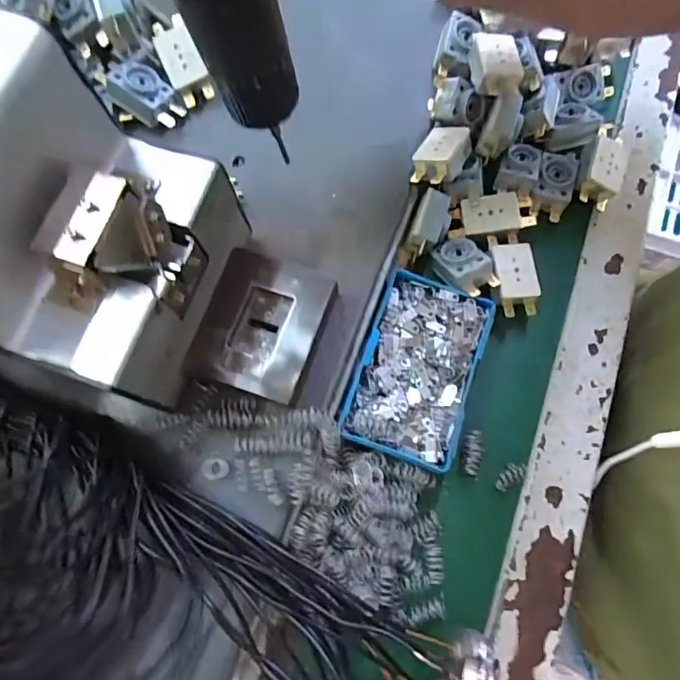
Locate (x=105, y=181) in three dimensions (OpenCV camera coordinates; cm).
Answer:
(-10.5, -7.1, 22.2)

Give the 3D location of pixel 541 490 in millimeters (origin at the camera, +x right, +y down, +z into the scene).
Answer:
(124, 93, 306)

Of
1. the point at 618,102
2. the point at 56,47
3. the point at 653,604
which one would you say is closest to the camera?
the point at 56,47

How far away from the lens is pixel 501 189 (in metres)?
0.347

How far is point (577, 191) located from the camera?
35.4 centimetres

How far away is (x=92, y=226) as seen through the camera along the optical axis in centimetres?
21.7

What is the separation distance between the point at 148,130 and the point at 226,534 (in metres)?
0.274

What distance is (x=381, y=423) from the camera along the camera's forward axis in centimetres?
30.2

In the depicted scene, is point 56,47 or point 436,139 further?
point 436,139

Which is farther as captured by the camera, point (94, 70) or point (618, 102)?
point (618, 102)

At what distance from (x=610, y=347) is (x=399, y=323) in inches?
5.64

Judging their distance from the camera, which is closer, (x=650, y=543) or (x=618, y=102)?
(x=650, y=543)

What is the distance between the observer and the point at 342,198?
336mm

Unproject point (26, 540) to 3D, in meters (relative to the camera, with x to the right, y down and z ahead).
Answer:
(-0.171, 0.109, 0.270)

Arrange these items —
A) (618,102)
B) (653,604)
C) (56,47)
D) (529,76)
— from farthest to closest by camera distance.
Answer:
(618,102) > (529,76) > (653,604) > (56,47)

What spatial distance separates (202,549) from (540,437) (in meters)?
0.215

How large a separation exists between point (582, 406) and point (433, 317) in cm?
11.3

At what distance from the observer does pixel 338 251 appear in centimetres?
32.5

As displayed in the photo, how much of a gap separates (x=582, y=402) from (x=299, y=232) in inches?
8.44

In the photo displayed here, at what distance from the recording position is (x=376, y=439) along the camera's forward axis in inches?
11.71

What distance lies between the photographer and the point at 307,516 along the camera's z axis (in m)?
0.285

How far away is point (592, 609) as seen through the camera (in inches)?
14.19

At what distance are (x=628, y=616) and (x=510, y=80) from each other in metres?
0.354
